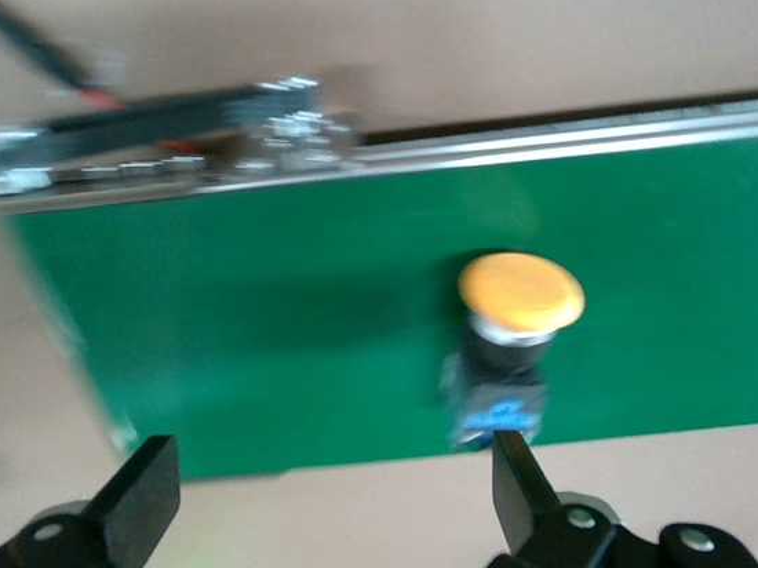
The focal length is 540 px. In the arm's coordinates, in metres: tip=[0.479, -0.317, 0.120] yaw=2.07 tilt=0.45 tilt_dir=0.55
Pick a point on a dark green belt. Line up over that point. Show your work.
Dark green belt: pixel (272, 321)
Spot straight below the gripper: (341, 322)
Error right in the image: about -0.028 m
Error up in the image: about 0.001 m
Image right, in the arm's axes = (cos(yaw), sin(yaw)) = (cos(2.07), sin(2.07)) = (-0.479, 0.878)
Image up, in the arm's axes = (-sin(yaw), cos(yaw)) = (-0.878, -0.479)
Move = error right * image right + error up * image up = -0.028 * (-0.479, 0.878) + 0.001 * (-0.878, -0.479) = (0.013, -0.025) m
Target = tip + move = (0.479, -0.317) + (0.013, -0.025) = (0.492, -0.342) m
Length of the move = sqrt(0.013^2 + (-0.025)^2) = 0.028 m
Already lined up (within 0.02 m)? 0.028 >= 0.02, so no
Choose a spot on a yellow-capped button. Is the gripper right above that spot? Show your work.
Yellow-capped button: pixel (518, 295)
Spot straight below the gripper: (341, 322)
Error right in the image: about 0.066 m
Error up in the image: about 0.020 m
Image right, in the arm's axes = (cos(yaw), sin(yaw)) = (cos(2.07), sin(2.07)) = (-0.479, 0.878)
Image up, in the arm's axes = (-sin(yaw), cos(yaw)) = (-0.878, -0.479)
Move = error right * image right + error up * image up = 0.066 * (-0.479, 0.878) + 0.020 * (-0.878, -0.479) = (-0.049, 0.048) m
Target = tip + move = (0.479, -0.317) + (-0.049, 0.048) = (0.430, -0.269) m
Length of the move = sqrt((-0.049)^2 + 0.048^2) = 0.069 m
Lined up (within 0.02 m)? 0.069 >= 0.02, so no
